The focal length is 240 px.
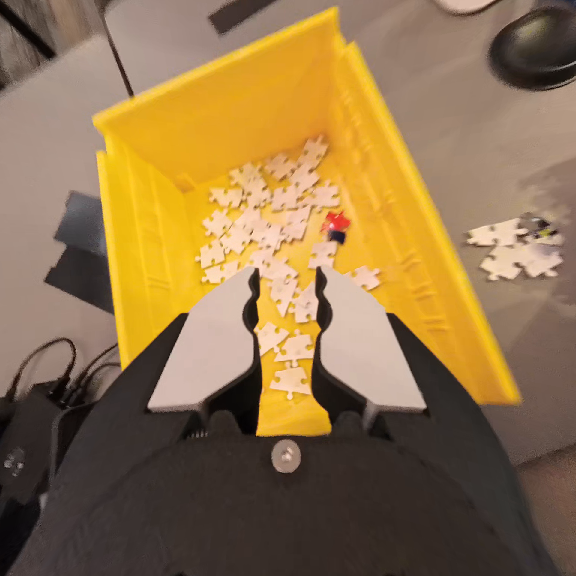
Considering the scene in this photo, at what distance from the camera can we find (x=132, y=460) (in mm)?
52

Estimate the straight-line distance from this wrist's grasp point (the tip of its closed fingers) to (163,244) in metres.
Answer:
0.15

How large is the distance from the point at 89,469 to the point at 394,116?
35.3 centimetres

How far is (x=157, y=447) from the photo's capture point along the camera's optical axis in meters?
0.05

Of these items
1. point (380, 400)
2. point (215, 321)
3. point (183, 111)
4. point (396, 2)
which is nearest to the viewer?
point (380, 400)

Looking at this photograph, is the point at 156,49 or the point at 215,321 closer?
the point at 215,321

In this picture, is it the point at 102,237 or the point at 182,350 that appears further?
the point at 102,237

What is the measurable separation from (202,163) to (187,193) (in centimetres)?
4.5

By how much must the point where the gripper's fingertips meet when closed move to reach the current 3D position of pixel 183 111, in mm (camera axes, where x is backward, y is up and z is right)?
(-73, 147, -94)

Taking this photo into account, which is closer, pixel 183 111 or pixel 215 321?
pixel 215 321

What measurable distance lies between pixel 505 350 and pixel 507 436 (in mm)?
70

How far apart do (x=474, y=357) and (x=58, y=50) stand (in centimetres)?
246.8

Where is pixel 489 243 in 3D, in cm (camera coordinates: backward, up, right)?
(-22.7, 4.2, 18.9)

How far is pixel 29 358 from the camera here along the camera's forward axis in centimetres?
29.8

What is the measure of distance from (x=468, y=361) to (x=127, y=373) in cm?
16.9

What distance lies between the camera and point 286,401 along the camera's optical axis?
9.18 inches

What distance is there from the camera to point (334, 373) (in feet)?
0.23

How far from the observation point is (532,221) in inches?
8.82

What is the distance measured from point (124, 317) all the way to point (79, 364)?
0.20 metres

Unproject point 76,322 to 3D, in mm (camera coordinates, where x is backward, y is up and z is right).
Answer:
(-305, -44, -266)

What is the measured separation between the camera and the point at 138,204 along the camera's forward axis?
0.22 metres

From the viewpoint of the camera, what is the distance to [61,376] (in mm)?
288

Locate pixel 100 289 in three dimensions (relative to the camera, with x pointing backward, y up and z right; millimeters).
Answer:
(-307, -2, -238)

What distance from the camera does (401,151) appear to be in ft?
0.50

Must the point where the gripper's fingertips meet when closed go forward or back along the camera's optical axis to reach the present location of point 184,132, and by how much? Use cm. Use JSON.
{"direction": "forward", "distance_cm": 9.0}

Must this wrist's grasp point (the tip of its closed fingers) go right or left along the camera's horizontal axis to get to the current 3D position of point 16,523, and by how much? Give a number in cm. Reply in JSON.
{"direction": "left", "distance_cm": 29.6}

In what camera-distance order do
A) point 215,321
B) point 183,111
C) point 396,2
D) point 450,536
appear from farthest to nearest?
point 396,2, point 183,111, point 215,321, point 450,536
